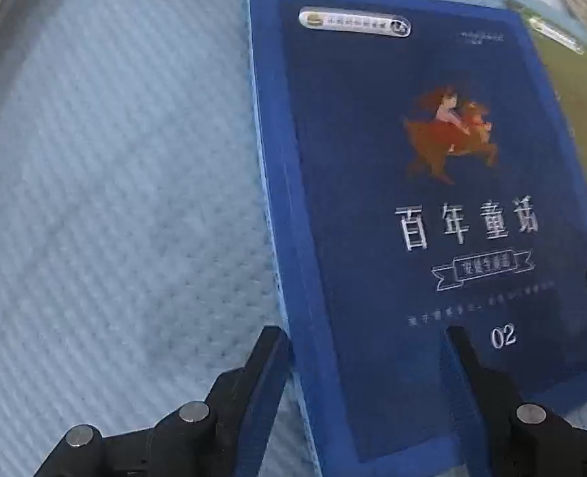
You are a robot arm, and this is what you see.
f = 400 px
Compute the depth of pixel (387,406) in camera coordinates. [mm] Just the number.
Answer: 122
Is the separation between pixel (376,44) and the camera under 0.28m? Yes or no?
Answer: yes
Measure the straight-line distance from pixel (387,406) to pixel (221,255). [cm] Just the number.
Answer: 8
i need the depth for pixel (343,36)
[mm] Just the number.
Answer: 166
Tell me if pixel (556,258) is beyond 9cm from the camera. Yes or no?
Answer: yes
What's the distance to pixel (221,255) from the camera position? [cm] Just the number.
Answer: 14
